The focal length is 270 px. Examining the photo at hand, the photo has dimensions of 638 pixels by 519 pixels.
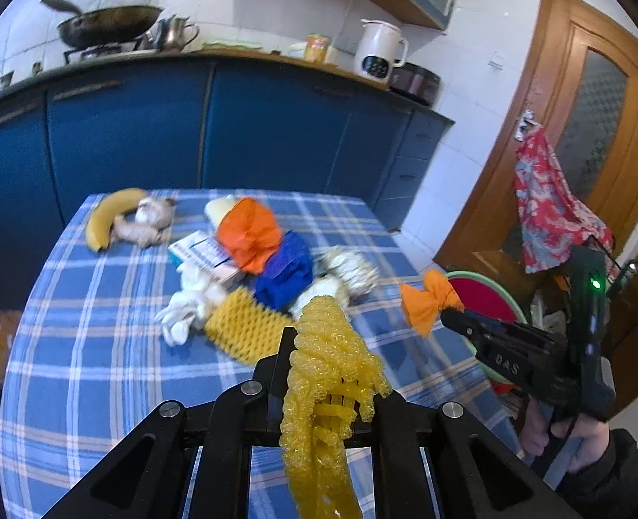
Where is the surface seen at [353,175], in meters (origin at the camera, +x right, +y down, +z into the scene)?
(0.140, -0.332, 1.029)

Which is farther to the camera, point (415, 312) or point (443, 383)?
point (443, 383)

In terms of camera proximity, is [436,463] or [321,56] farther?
[321,56]

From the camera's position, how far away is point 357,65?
0.87m

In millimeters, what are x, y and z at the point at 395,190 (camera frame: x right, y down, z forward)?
(394, -355, 1319)

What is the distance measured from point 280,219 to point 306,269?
6.88 inches

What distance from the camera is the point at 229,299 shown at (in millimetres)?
230

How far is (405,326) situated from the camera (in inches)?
12.28

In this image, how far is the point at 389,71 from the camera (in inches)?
34.46

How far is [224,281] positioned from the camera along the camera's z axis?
272mm

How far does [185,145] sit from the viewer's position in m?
0.54

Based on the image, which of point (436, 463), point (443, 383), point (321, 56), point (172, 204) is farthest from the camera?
point (321, 56)

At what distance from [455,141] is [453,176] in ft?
0.65

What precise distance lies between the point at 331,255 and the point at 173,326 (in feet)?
0.62

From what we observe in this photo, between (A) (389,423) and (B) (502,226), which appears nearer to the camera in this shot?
(A) (389,423)

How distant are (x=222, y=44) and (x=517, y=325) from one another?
112.0 cm

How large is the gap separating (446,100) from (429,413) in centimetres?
158.6

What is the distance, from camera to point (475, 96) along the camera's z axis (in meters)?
1.04

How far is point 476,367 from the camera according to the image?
0.932ft

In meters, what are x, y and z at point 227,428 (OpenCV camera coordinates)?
(-0.024, 0.044, 0.057)

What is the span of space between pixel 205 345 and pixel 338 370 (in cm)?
19.6

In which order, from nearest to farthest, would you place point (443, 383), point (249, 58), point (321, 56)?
point (443, 383)
point (249, 58)
point (321, 56)

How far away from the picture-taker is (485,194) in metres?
1.16
